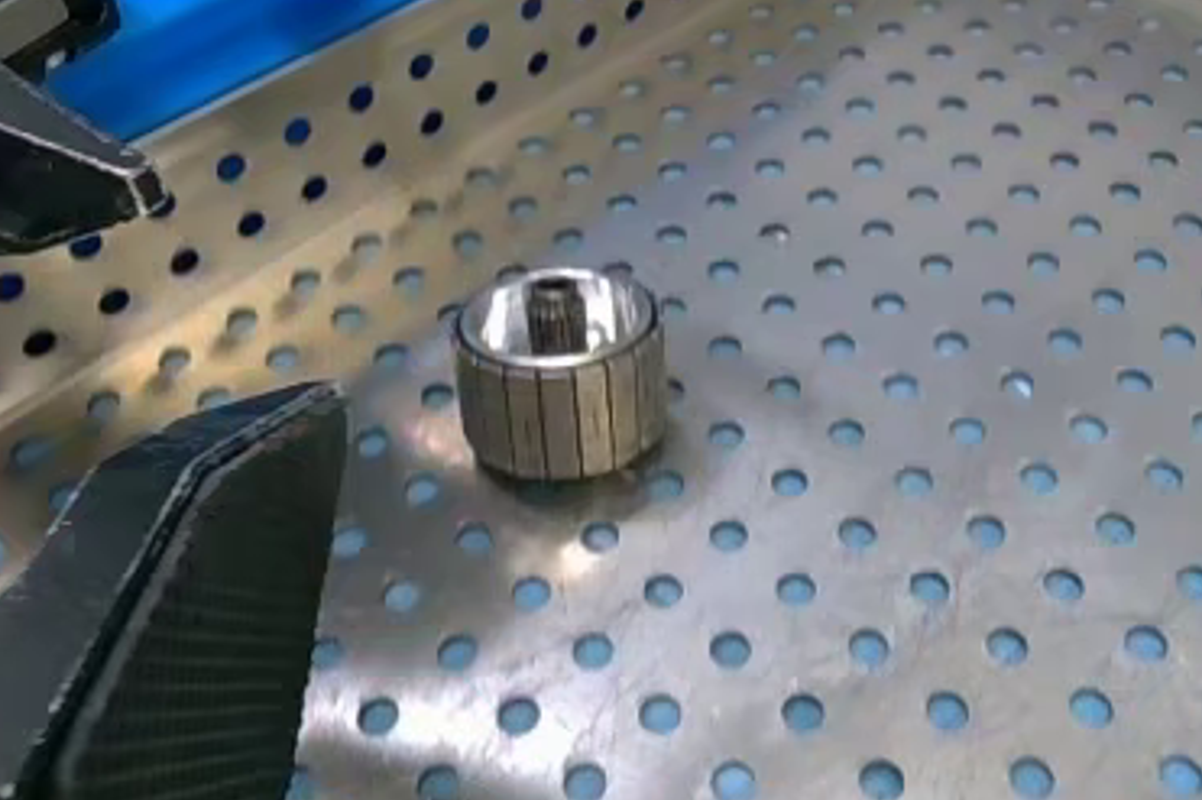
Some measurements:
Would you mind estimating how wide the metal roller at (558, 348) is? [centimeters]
Approx. 3.3 cm
